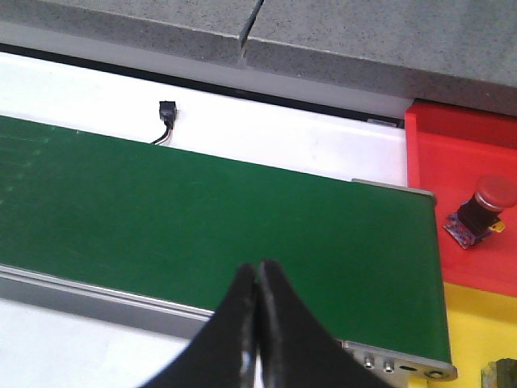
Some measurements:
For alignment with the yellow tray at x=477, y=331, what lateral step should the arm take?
Right 0.19 m
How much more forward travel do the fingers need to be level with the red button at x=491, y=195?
0.24 m
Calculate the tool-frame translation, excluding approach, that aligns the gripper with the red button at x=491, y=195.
Right 0.21 m, down 0.07 m
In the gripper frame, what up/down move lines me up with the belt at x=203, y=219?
Down 0.07 m
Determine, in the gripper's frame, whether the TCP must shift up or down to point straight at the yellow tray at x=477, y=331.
Down
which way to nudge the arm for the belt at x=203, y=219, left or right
Left
